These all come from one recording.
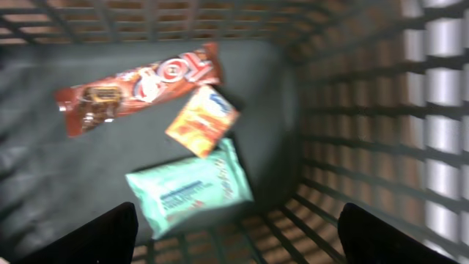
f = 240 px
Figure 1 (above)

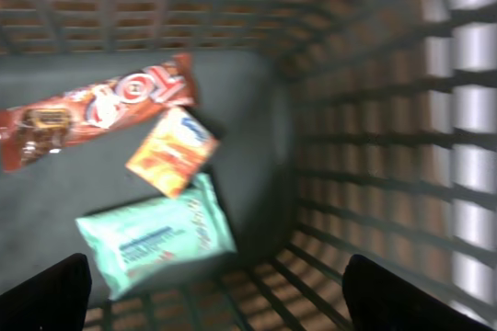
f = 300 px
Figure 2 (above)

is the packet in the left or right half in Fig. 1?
left

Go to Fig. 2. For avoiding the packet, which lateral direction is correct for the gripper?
right

